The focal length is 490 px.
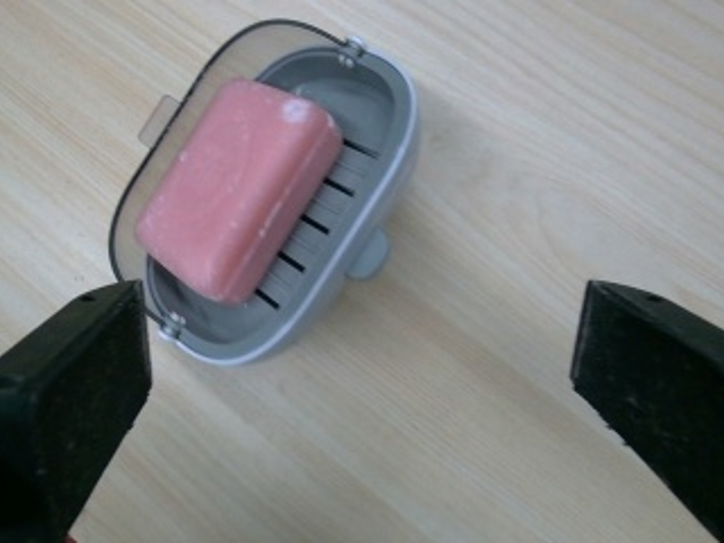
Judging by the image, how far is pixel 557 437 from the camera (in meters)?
0.221

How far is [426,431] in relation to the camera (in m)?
0.222

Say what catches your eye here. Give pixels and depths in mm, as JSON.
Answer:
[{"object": "grey oval soap dish", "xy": [372, 213], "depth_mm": 180}]

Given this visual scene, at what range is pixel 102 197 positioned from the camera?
232 millimetres

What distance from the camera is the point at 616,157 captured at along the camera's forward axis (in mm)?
228

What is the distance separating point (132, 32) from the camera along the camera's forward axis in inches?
9.30

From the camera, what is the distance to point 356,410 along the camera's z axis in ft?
0.733

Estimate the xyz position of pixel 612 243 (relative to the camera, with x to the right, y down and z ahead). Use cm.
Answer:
(10.9, -1.2, 22.6)

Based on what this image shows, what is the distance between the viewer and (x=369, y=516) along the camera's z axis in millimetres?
221

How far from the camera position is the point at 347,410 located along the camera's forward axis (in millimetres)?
224

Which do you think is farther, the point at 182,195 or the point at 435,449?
the point at 435,449

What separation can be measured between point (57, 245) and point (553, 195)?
23.7cm

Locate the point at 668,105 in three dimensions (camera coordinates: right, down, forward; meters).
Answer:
(0.135, -0.074, 0.229)

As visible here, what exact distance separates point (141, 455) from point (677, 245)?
0.854ft

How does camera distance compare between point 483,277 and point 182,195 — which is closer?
point 182,195

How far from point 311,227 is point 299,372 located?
73 millimetres

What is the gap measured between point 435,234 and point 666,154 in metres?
0.106
